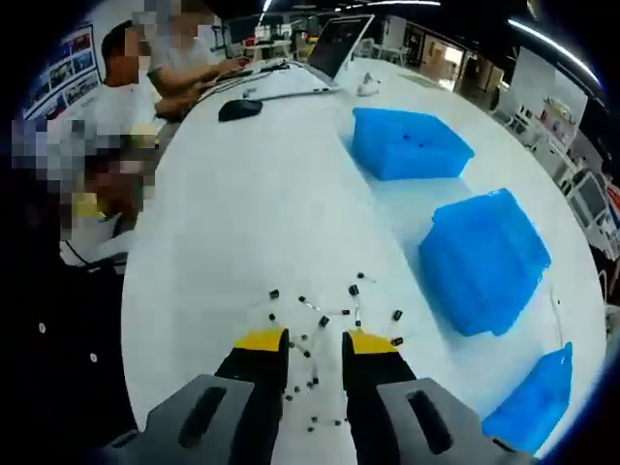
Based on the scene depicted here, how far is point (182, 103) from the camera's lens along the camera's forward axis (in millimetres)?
675

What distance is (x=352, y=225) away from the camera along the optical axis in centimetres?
20.6

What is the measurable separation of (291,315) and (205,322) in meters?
0.077

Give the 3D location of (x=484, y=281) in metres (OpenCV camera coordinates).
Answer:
(0.132, 0.037, 0.115)

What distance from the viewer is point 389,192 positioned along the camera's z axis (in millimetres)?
234

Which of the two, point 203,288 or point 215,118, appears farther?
point 215,118

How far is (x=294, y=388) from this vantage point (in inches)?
4.84

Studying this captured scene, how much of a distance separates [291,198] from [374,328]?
160 mm

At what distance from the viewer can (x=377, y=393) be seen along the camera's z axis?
0.053 metres

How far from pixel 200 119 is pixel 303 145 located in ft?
1.014

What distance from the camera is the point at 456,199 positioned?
23.2cm

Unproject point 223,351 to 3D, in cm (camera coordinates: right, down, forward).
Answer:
(-7.5, 9.6, 13.7)

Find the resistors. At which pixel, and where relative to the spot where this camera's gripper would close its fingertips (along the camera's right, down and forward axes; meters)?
(325, 319), offset (-0.002, 0.012, 0.025)

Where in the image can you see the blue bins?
(481, 260)

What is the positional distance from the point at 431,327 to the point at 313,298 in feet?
0.359

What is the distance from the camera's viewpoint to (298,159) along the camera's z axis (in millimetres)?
268

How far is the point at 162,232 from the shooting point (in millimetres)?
201

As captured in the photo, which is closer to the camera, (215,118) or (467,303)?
(467,303)

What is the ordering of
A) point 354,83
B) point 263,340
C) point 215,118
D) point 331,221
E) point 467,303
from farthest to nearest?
point 354,83, point 215,118, point 331,221, point 467,303, point 263,340
